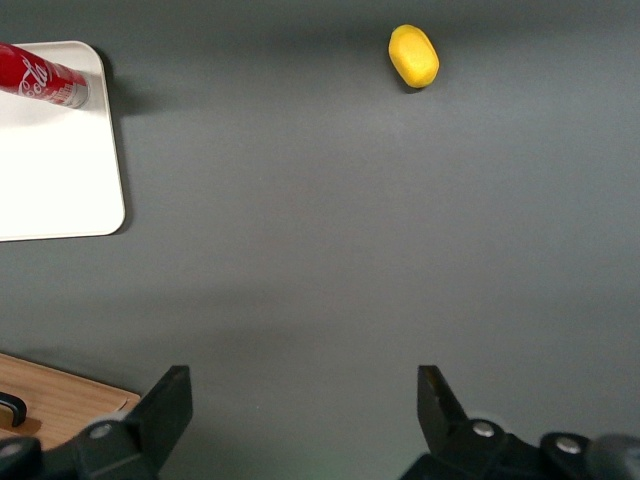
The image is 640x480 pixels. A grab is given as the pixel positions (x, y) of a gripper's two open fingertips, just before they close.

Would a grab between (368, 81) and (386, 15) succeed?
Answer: No

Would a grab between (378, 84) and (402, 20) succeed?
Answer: No

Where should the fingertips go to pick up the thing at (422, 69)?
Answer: [[388, 74], [434, 44]]

